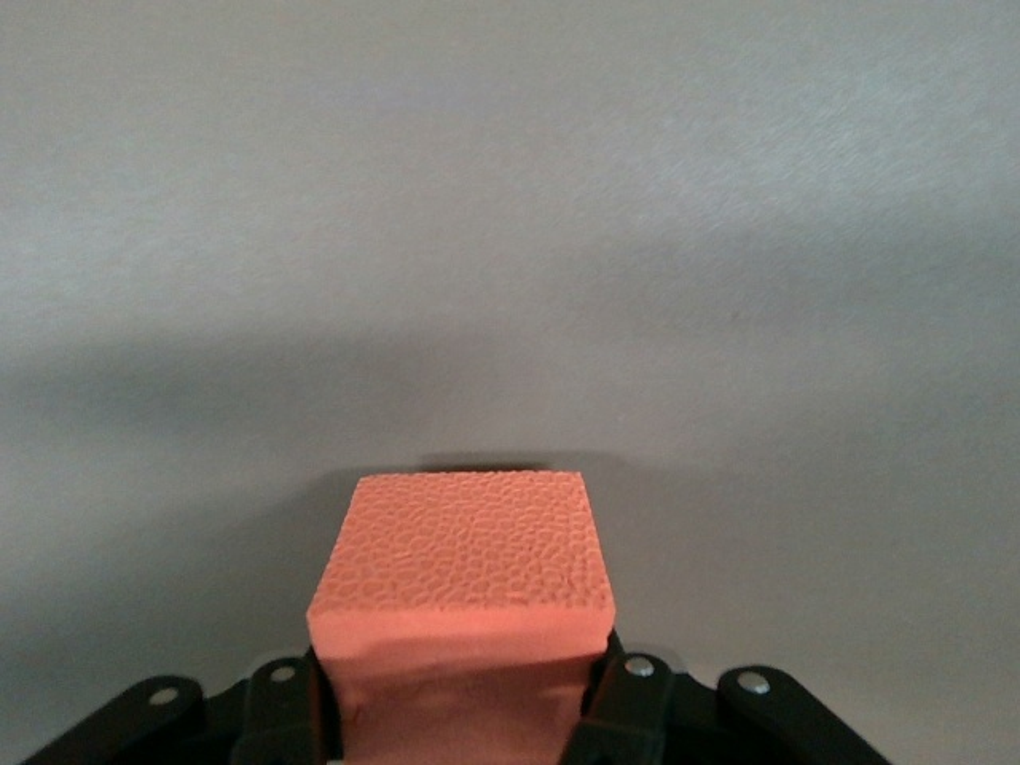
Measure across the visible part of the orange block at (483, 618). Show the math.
True span ≈ 5.6 cm
Endpoints: (308, 618), (612, 618)
Span in the image = 612 − 308 = 304 px
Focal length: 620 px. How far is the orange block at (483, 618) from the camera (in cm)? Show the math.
Depth = focal length × true span / span in the image = 620 × 5.6 / 304 = 11.4 cm
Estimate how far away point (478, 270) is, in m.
0.18
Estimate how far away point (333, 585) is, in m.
0.12
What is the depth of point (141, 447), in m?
0.19
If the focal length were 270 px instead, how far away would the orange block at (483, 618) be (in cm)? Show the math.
Depth = focal length × true span / span in the image = 270 × 5.6 / 304 = 5.0 cm
